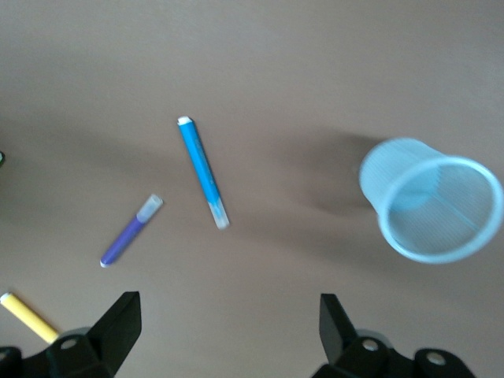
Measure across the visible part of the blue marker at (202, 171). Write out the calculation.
Actual size ≈ 13.7 cm
Endpoints: (183, 117), (223, 228)
Size in pixels = sqrt((223 - 183)^2 + (228 - 117)^2) = 118 px
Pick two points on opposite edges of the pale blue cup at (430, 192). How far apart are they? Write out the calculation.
Actual size ≈ 8.6 cm
Endpoints: (408, 257), (444, 155)
Size in pixels = sqrt((444 - 408)^2 + (257 - 155)^2) = 108 px
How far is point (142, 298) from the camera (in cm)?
42.9
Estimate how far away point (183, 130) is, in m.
0.325
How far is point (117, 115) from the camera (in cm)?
34.1
